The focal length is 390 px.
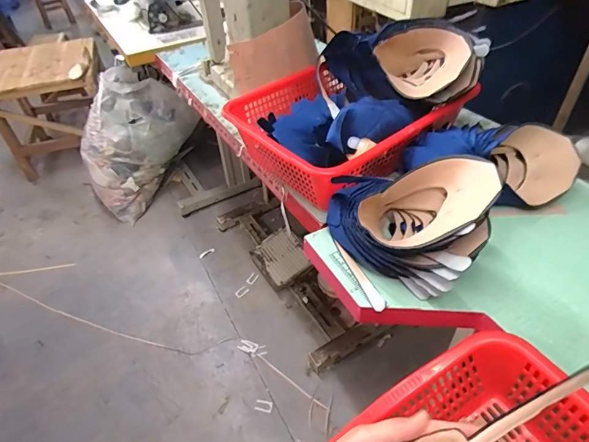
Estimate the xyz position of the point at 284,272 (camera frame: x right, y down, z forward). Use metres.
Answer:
(-0.037, 0.186, 1.416)

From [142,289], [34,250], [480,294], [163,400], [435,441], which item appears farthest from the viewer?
[34,250]

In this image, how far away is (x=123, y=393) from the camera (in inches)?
46.98

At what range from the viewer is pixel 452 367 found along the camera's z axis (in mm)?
488

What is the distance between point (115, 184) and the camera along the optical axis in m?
1.654

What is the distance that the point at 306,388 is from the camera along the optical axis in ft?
3.849

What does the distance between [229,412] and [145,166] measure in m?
1.067

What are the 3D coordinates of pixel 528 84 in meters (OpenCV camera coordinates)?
(0.856, -0.498, 1.424)

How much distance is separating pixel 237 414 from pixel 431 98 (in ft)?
3.282

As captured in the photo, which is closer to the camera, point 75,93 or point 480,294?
point 480,294

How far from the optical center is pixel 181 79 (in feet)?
3.716

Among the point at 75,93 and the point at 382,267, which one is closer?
the point at 382,267

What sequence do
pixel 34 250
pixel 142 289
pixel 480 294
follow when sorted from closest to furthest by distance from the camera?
1. pixel 480 294
2. pixel 142 289
3. pixel 34 250

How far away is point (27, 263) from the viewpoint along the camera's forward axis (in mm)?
1615

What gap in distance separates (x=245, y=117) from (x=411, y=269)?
45.9cm

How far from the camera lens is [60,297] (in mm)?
1481

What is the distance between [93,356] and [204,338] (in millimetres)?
362

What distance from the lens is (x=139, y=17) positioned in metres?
1.458

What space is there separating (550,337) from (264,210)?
1300 millimetres

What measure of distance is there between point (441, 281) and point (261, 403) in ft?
2.831

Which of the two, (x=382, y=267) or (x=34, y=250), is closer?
(x=382, y=267)

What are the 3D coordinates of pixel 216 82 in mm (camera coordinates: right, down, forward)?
(-221, -390, 1101)

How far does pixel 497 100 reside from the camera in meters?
1.467
